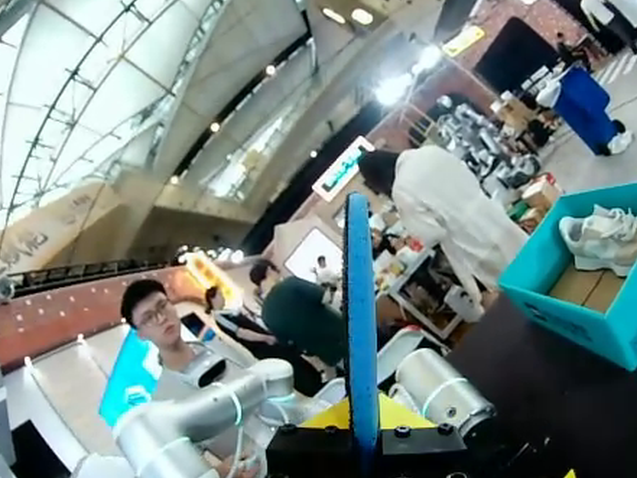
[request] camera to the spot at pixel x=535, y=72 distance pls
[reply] Approx. 4.37 metres.
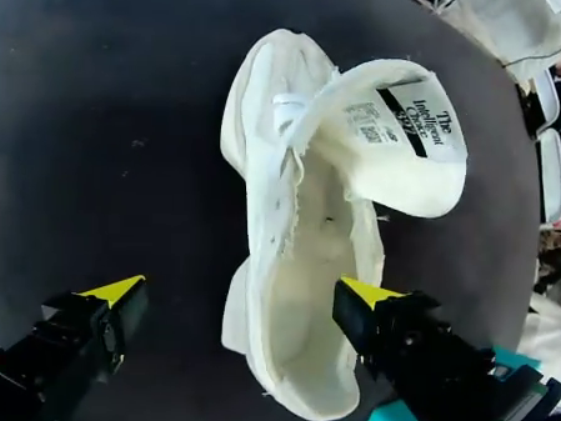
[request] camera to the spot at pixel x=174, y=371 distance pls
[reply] Approx. 0.20 metres.
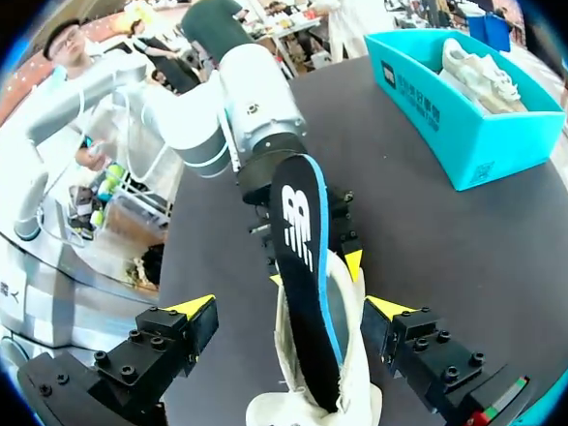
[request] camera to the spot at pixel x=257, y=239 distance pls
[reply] Approx. 0.35 metres.
